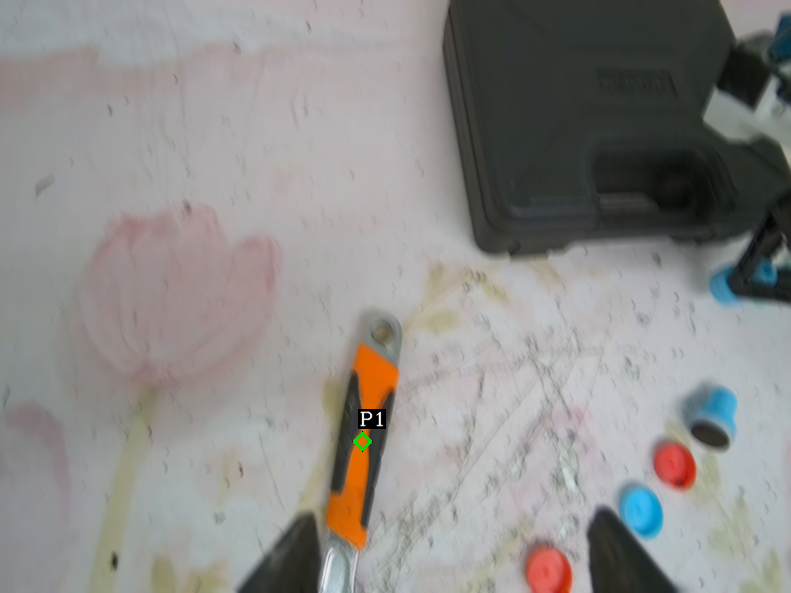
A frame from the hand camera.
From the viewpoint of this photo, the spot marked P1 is 10.0 inches away.
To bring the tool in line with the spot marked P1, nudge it left.
